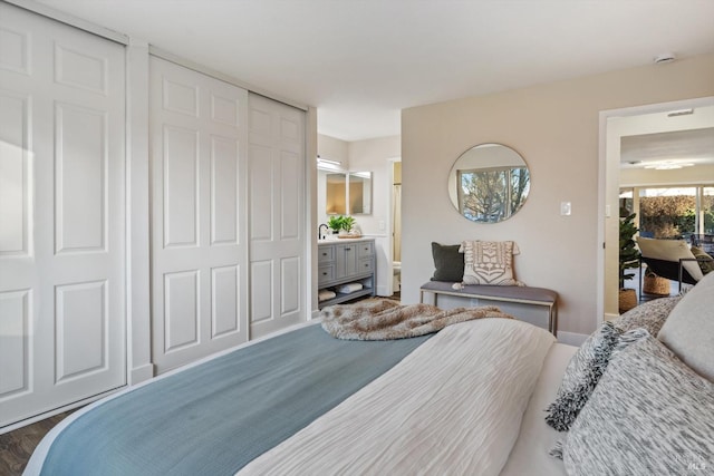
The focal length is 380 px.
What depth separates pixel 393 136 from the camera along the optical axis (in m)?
5.42

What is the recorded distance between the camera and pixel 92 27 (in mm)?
2344

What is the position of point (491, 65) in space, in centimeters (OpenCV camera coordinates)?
(107, -137, 298)

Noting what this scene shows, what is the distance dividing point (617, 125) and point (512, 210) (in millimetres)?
1694

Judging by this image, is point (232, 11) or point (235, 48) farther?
point (235, 48)

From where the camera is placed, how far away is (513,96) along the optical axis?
3.54 meters

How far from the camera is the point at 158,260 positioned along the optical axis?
8.96 feet

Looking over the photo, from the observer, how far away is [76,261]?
2.33 metres

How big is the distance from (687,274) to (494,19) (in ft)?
12.9

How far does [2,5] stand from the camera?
6.70 ft

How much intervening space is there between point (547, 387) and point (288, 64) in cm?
280

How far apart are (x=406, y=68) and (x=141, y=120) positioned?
6.61ft

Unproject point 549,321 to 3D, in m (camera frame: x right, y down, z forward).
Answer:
(1.61, 0.70, 3.14)

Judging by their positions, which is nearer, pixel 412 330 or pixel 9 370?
pixel 412 330

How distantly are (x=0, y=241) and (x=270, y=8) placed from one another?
78.2 inches

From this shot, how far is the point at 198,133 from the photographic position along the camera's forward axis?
2.96 meters

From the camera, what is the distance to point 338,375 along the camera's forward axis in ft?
4.18

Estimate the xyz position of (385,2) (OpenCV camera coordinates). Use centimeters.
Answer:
(16, -133, 213)

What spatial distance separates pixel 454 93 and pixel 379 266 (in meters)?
2.80

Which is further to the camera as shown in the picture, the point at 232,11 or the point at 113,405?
the point at 232,11

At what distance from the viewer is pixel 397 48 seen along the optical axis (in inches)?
105

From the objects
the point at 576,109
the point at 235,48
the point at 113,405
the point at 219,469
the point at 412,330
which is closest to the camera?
the point at 219,469

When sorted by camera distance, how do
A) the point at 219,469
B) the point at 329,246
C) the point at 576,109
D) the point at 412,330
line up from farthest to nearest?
the point at 329,246
the point at 576,109
the point at 412,330
the point at 219,469
